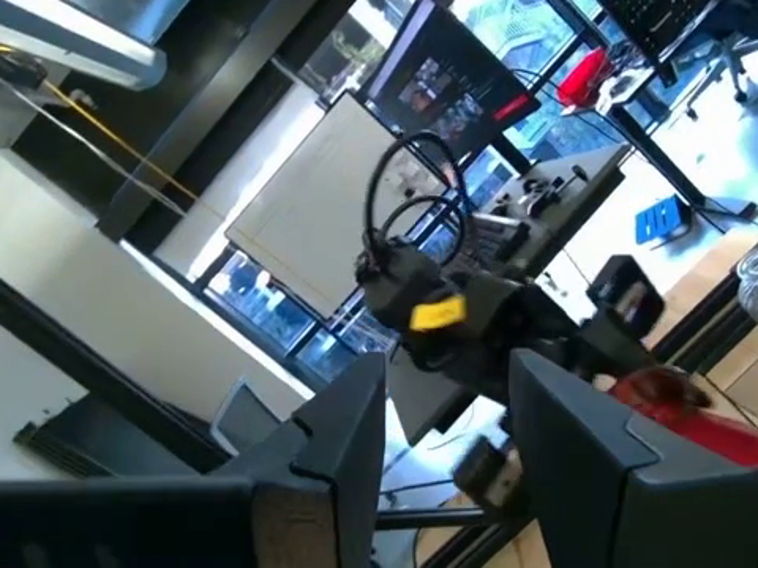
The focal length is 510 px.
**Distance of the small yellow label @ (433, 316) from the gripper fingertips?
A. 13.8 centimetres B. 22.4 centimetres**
B. 22.4 centimetres

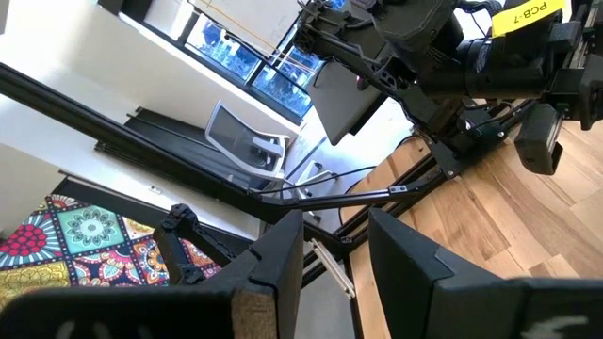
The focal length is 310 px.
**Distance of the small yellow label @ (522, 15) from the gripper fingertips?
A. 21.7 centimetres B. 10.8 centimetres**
A. 21.7 centimetres

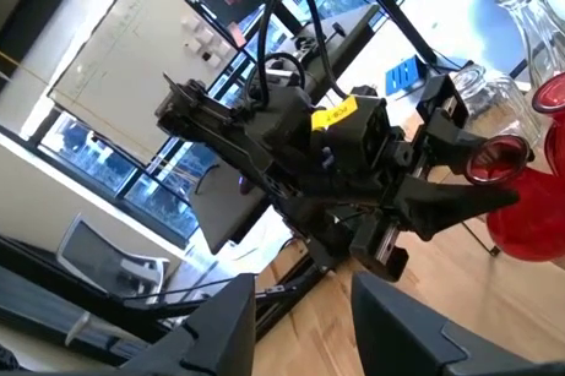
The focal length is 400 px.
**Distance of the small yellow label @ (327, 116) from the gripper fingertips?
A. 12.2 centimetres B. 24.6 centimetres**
B. 24.6 centimetres

